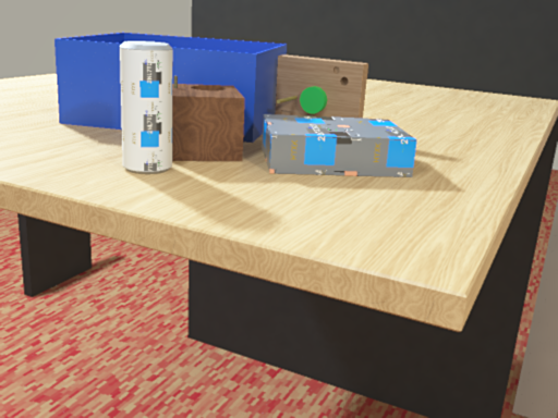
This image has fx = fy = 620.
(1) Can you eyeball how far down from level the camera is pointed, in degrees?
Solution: 19°
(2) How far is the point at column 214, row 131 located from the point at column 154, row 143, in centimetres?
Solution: 9.1 cm
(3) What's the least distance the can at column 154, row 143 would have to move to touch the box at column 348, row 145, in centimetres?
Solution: 10.8 cm
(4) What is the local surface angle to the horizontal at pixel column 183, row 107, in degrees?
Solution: 90°
